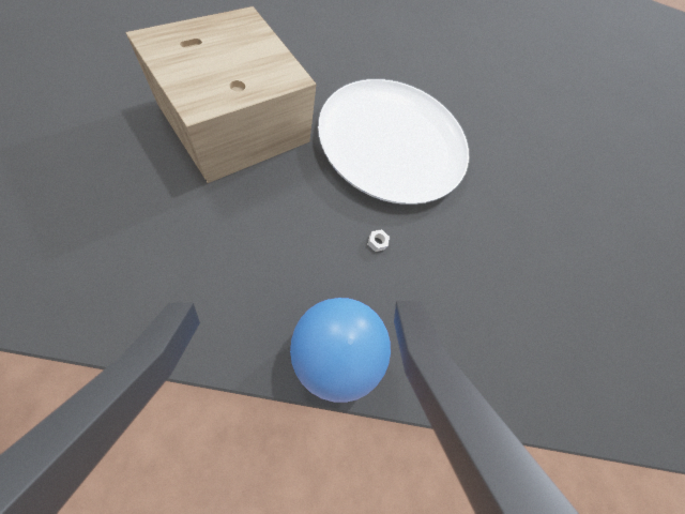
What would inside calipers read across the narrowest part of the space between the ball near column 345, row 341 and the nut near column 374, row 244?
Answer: 6.4 centimetres
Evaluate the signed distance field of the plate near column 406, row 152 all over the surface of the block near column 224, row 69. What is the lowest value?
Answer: 0.8 centimetres
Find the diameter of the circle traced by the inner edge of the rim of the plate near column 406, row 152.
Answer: 15.4 centimetres
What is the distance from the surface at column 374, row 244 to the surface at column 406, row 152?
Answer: 11.8 centimetres
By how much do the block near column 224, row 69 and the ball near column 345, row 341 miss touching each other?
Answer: 14.6 centimetres
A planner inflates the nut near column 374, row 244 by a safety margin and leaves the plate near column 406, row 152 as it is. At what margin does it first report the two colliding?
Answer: 2.9 centimetres
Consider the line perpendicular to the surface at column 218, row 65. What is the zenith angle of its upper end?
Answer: 0°
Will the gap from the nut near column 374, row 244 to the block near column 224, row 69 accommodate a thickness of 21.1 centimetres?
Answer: no
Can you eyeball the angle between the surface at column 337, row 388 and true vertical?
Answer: 39°
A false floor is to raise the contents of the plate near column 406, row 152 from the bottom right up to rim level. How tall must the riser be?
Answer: 1.1 centimetres
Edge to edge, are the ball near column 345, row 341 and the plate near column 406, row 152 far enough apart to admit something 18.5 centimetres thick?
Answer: no
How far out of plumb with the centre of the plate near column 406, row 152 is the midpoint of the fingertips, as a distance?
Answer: 22.8 centimetres
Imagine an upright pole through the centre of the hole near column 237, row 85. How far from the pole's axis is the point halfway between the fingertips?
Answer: 19.1 centimetres
